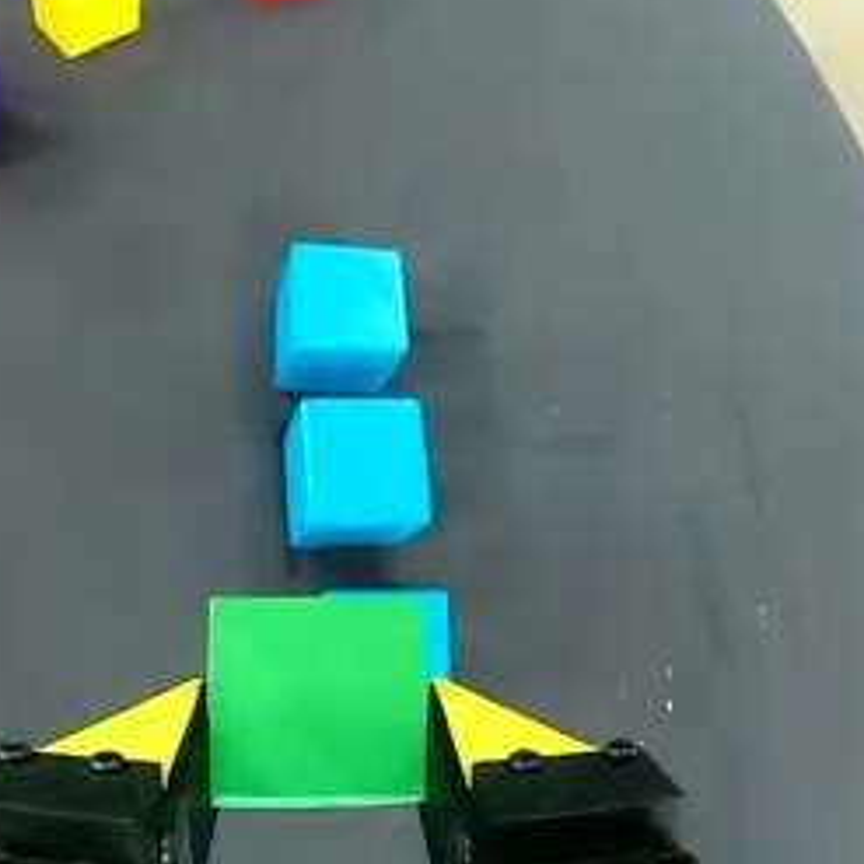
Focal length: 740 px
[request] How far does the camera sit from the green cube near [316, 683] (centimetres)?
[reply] 9.4 cm
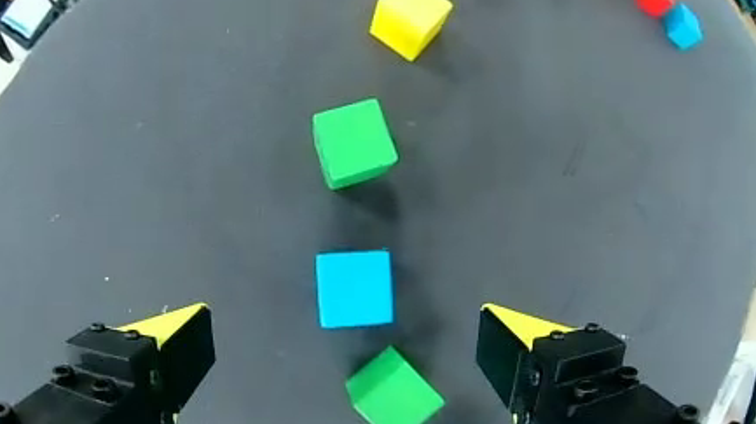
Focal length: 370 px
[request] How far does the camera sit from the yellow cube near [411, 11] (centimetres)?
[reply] 17.3 cm
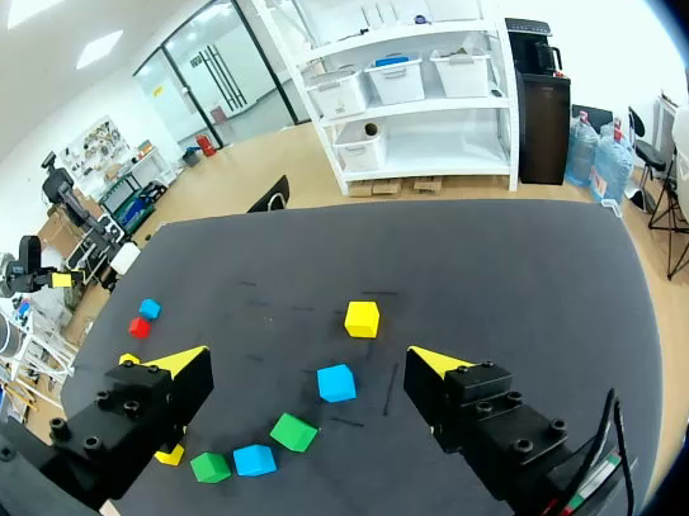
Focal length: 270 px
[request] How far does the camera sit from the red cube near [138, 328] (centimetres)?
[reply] 43.0 cm
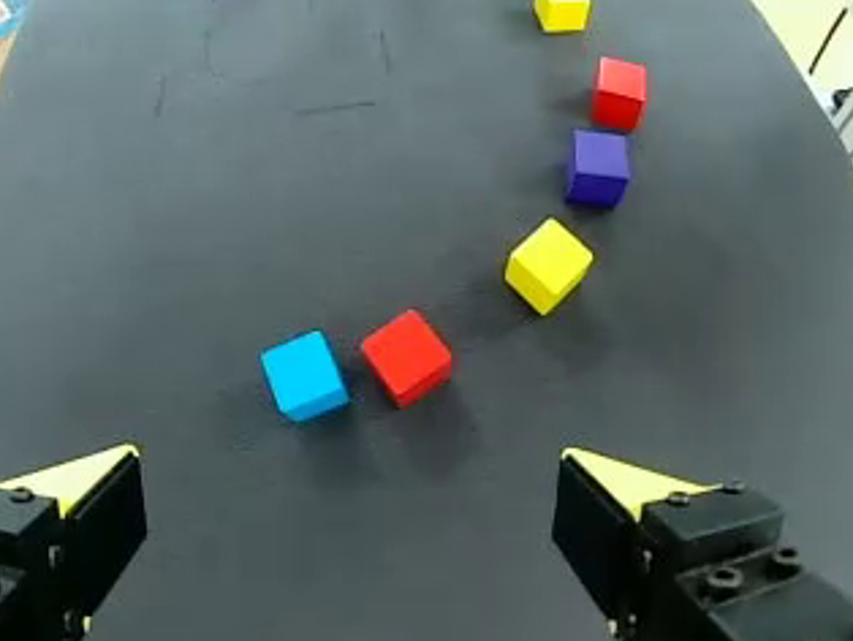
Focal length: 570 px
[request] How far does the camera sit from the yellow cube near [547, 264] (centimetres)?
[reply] 26.1 cm
